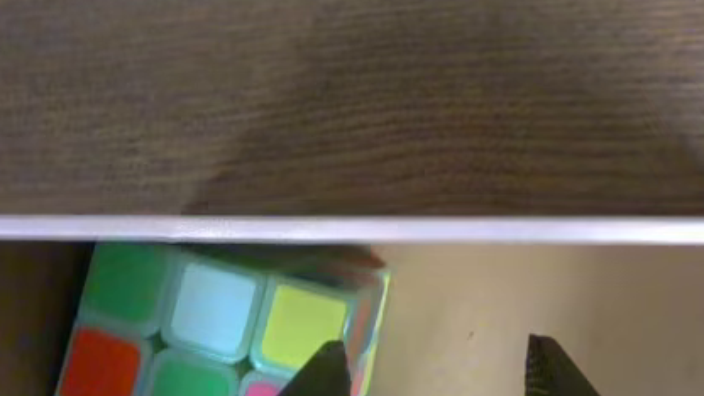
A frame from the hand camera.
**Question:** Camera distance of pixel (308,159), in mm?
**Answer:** 174 mm

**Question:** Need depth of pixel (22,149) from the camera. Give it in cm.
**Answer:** 19.7 cm

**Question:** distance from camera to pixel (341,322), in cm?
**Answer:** 10.9 cm

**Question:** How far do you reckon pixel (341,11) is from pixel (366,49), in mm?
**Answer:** 15 mm

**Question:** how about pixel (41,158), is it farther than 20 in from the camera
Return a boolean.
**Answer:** false

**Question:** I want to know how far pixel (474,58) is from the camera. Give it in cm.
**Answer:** 16.3 cm

